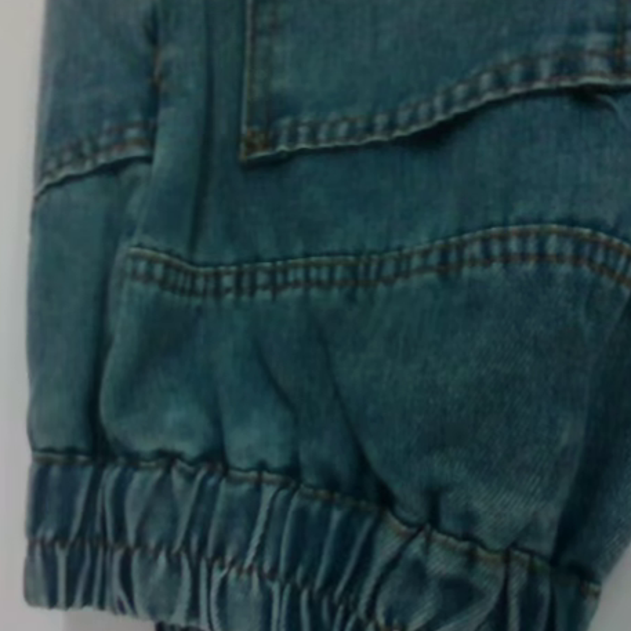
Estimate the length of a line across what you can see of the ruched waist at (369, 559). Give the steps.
Real size ≈ 13.0 cm
Opposite edges: (29, 543), (555, 569)
Size in the image = √((555 - 29)² + (569 - 543)²) = 527 px
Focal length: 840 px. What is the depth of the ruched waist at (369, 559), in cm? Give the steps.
Depth = focal length · real size / size in the image = 840 · 13.0 / 527 = 20.7 cm
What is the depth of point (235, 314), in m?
0.229
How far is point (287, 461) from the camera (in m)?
0.207
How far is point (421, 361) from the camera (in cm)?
19.5
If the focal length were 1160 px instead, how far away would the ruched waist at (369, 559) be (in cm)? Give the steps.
Depth = focal length · real size / size in the image = 1160 · 13.0 / 527 = 28.6 cm
